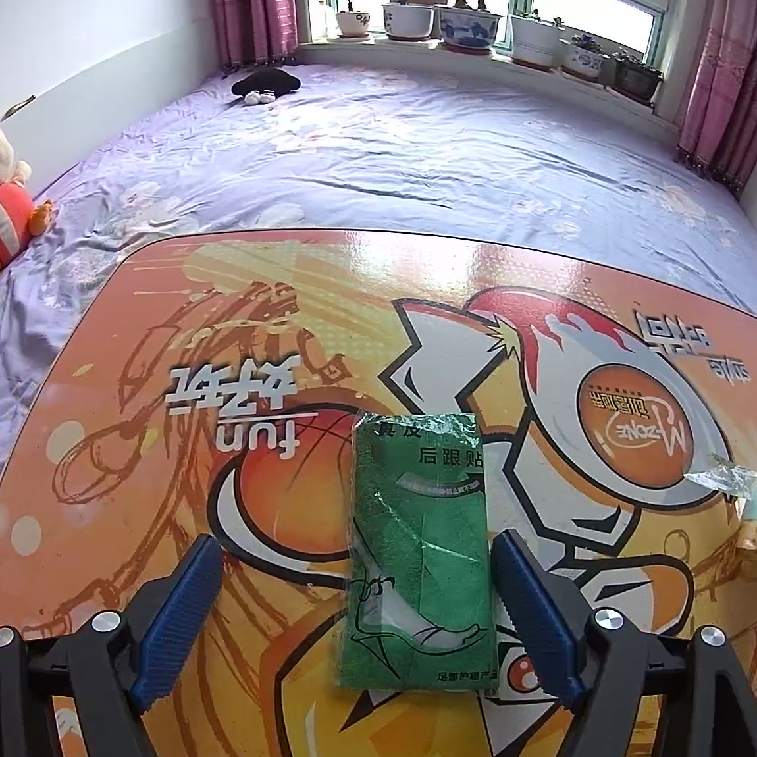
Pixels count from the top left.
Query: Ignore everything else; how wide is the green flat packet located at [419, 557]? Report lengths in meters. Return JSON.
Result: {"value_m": 0.041}
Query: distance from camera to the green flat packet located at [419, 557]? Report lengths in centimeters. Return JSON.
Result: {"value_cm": 11.1}
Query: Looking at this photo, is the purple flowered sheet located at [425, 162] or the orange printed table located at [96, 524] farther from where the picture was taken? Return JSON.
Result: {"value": "purple flowered sheet"}
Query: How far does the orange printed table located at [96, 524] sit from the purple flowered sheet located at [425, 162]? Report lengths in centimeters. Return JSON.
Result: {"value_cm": 89.5}
